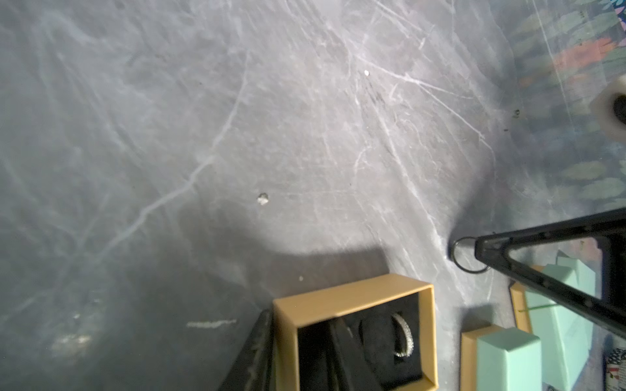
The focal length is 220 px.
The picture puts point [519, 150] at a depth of 20.1 centimeters.
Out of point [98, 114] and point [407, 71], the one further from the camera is point [407, 71].
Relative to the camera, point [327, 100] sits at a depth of 11.3 centimeters.
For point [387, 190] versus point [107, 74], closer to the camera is point [107, 74].
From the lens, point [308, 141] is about 10.8 centimeters away.
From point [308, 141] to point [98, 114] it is 7.9 centimeters.
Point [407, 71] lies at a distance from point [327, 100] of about 6.6 centimeters.
